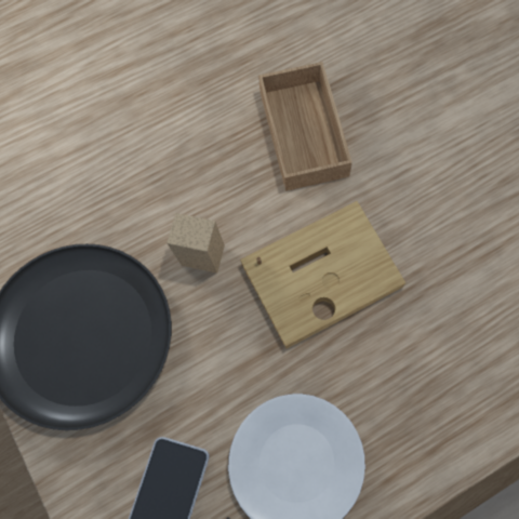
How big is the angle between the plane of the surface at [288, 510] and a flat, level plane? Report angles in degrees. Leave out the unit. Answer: 26
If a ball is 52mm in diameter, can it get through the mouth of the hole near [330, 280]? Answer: No
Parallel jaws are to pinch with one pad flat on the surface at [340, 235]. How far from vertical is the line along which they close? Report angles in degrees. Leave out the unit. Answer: 0
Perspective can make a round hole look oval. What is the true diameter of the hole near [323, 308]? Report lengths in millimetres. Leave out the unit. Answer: 32
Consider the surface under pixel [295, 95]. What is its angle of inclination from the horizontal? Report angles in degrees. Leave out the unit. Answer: 0
